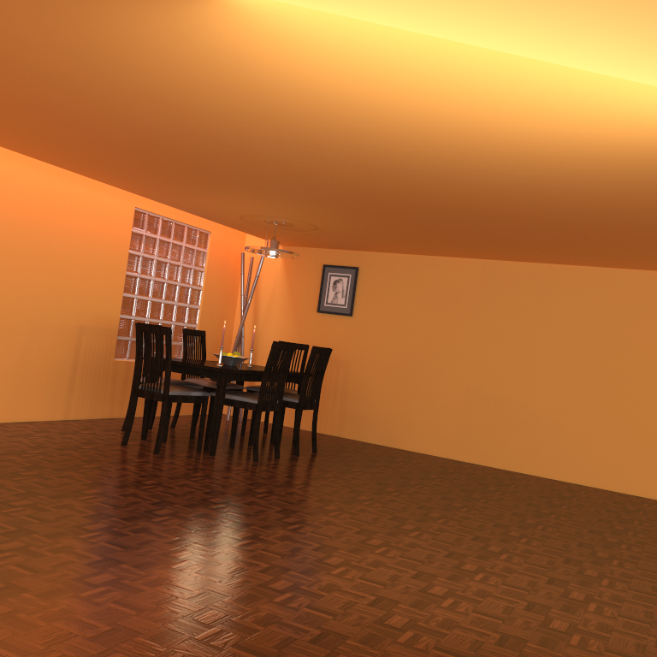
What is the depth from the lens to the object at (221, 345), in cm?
533.1
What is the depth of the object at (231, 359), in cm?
559.8
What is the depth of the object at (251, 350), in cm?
584.7
